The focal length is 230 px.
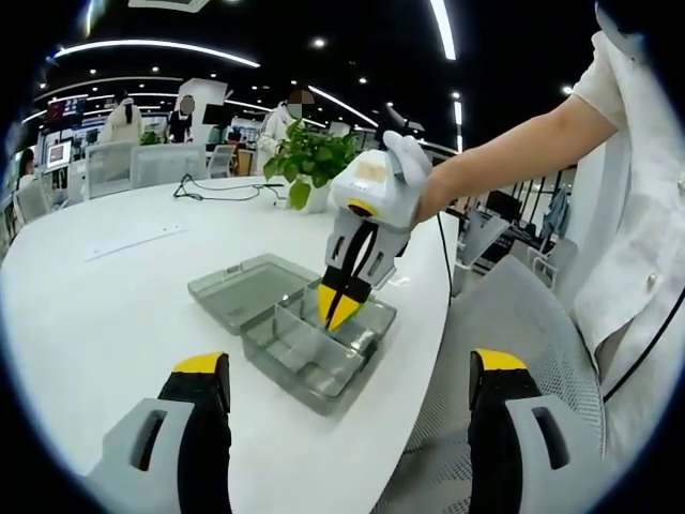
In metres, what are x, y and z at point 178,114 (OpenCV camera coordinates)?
(-2.808, -2.350, 2.373)

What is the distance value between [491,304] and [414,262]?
0.939ft

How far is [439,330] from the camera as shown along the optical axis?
33.0 cm

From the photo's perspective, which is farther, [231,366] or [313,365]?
[313,365]

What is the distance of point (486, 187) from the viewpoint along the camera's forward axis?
234 millimetres

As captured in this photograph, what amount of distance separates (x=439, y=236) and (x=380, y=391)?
80.9 centimetres

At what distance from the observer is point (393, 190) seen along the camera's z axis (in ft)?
0.535

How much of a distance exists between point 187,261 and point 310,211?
0.469 metres

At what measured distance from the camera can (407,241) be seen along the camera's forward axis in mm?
215

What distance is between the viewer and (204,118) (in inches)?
104.72

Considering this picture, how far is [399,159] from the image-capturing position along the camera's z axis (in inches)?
6.24

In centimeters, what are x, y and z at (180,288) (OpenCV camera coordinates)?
(-25.0, 4.9, 26.8)

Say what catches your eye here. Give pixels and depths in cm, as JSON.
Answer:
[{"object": "box", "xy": [310, 348], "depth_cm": 23.0}]

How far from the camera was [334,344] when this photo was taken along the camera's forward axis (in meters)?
0.203

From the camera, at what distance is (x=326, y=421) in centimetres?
16.9

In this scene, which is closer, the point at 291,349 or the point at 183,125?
the point at 291,349

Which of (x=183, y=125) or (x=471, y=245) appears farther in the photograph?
(x=183, y=125)

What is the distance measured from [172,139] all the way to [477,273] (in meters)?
5.200
